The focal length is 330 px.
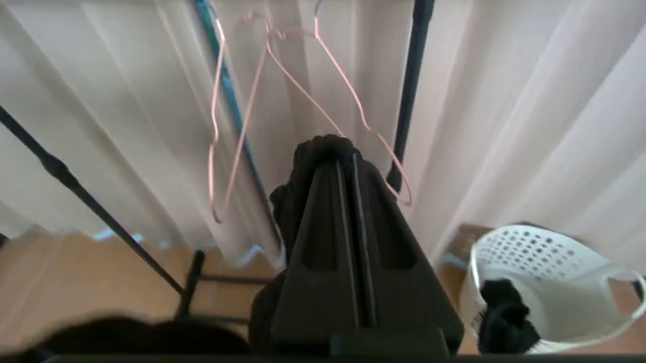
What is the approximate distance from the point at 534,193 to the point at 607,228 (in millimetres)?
316

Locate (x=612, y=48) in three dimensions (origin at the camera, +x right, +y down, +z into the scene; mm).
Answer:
(529, -244, 600)

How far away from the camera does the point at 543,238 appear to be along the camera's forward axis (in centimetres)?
113.1

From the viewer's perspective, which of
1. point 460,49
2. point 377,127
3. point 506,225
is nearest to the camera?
point 460,49

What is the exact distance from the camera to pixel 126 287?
56.48 inches

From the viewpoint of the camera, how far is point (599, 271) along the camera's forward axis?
40.32 inches

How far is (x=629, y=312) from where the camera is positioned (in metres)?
0.921

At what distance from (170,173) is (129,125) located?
0.219m

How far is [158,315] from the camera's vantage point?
52.41 inches

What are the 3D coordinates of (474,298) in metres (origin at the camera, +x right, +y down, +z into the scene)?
(0.470, 0.365, 1.017)

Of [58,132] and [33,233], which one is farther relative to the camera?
[33,233]

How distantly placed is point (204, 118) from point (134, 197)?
0.609 meters

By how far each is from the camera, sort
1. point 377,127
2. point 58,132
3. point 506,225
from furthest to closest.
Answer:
point 506,225 > point 58,132 > point 377,127

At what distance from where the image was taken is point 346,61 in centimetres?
67.7

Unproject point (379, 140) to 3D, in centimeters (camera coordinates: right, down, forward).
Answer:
(14.1, -10.5, 83.9)

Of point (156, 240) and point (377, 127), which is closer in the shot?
point (377, 127)

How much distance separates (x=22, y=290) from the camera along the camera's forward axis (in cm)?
146.6

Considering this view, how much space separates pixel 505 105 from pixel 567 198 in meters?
0.466

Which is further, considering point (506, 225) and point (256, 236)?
point (256, 236)

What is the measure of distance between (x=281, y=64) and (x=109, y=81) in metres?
0.437

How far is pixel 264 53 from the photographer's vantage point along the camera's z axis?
66.5 cm

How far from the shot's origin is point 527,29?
58.1 cm

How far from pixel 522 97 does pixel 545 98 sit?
3.09 inches
